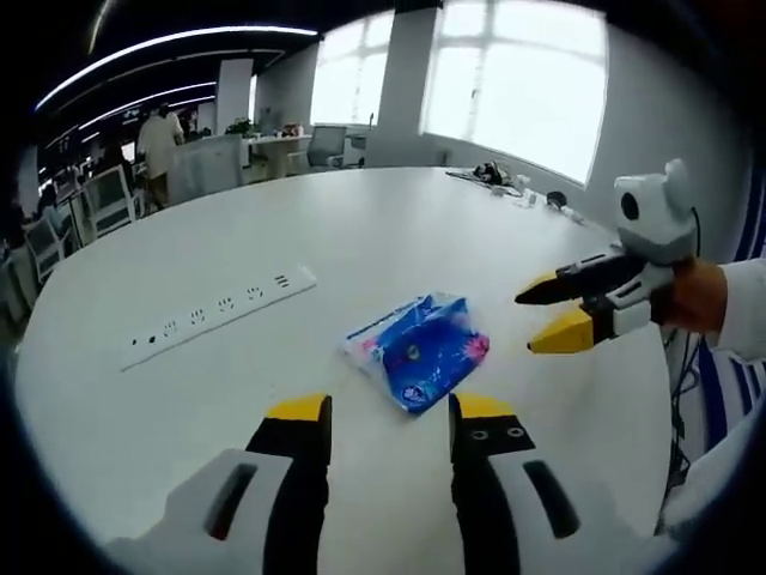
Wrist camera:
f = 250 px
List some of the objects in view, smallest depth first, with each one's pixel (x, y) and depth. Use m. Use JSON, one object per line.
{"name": "blue plastic package", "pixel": [423, 349], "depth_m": 0.241}
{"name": "white power strip", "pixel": [263, 291], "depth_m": 0.295}
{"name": "green potted plant", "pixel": [241, 126], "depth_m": 2.322}
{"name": "office chair", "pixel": [324, 152], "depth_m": 2.472}

